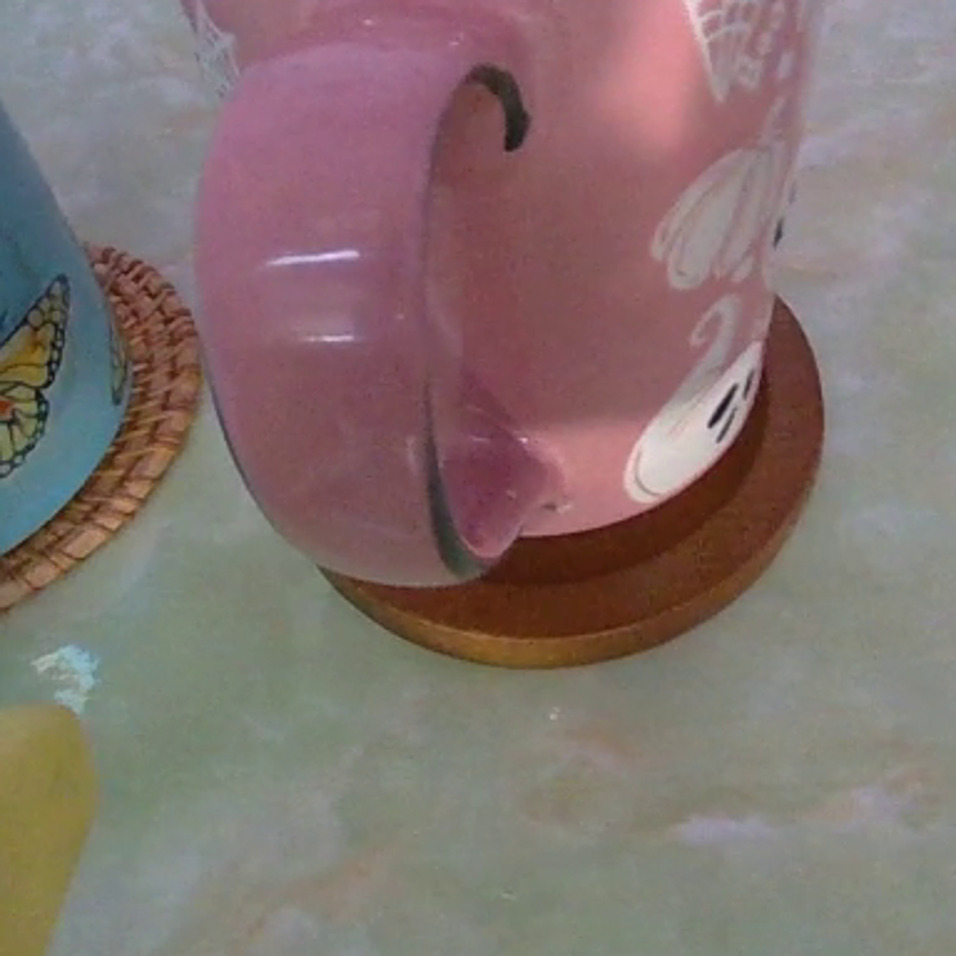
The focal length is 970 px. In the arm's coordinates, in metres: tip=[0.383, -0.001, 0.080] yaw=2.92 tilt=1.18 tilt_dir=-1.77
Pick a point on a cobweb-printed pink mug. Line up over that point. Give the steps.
Cobweb-printed pink mug: pixel (543, 85)
Where the gripper would land: (593, 917)
Offset right in the image ≈ 0.001 m
Offset up in the image ≈ 0.049 m
Image right, in the arm's axes = (cos(yaw), sin(yaw)) = (cos(2.92), sin(2.92)) = (-0.976, 0.220)
Image up, in the arm's axes = (-sin(yaw), cos(yaw)) = (-0.220, -0.976)
Move = offset right × image right + offset up × image up = 0.001 × (-0.976, 0.220) + 0.049 × (-0.220, -0.976) = (-0.012, -0.048) m
Target = tip + move = (0.383, -0.001) + (-0.012, -0.048) = (0.371, -0.049) m
Length of the move = √((-0.012)² + (-0.048)²) = 0.049 m
Lined up before the move (within 0.02 m)? 0.049 ≥ 0.02, so no
